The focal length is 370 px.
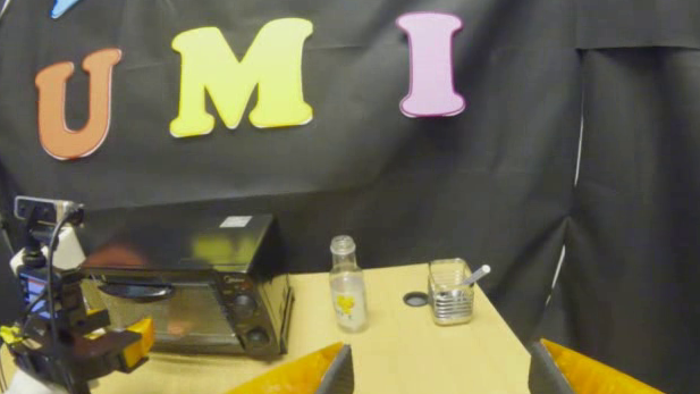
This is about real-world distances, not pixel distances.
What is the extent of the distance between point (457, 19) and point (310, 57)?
14.75 inches

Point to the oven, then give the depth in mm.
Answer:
(191, 291), 513 mm

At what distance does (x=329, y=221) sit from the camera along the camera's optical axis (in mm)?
910

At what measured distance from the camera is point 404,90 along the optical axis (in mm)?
825

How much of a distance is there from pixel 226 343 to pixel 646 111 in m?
1.005

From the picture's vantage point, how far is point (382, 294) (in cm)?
73.8

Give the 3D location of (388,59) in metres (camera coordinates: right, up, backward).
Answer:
(0.078, 0.372, -0.807)

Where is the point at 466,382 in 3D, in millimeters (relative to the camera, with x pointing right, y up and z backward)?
(160, -314, -453)

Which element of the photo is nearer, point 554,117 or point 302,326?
point 302,326

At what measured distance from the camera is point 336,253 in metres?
0.588

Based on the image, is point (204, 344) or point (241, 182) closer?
point (204, 344)

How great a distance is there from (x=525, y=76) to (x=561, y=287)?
73.6 centimetres

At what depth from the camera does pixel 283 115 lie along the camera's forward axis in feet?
2.781

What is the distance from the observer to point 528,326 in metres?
1.027

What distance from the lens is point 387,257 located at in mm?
940

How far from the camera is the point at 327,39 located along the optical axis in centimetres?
80.2

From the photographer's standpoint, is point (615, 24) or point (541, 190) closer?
point (615, 24)

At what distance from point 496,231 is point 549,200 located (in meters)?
0.187
